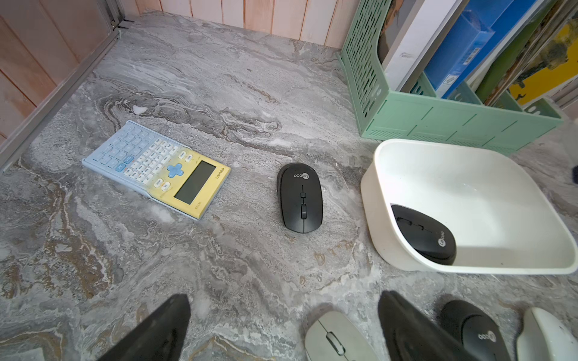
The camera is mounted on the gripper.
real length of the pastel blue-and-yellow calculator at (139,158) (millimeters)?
about 160 mm
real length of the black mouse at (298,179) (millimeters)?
about 89 mm
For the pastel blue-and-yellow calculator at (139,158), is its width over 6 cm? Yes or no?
yes
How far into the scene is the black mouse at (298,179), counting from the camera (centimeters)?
about 26.5 cm
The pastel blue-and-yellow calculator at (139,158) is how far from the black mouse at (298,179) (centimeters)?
about 20.4 cm
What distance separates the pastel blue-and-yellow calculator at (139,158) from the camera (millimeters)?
about 258 mm
